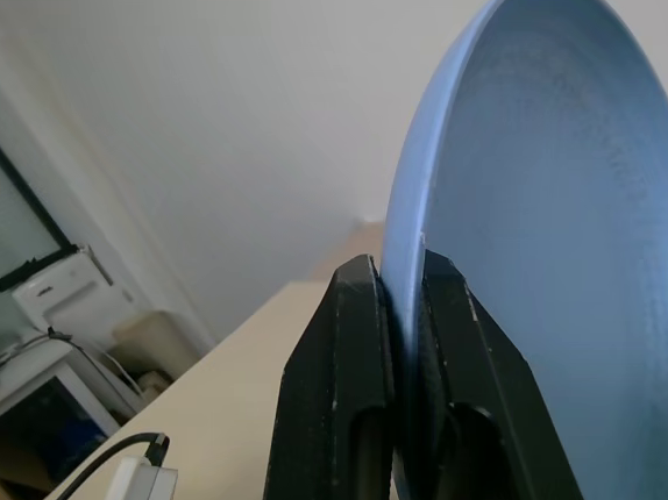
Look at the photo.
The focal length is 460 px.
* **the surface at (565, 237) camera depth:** 156 millimetres
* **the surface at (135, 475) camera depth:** 209 millimetres
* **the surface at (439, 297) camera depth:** 72 millimetres
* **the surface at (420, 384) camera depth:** 67 millimetres
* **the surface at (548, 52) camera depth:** 136 millimetres
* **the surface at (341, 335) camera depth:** 66 millimetres
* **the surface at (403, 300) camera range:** 73 millimetres
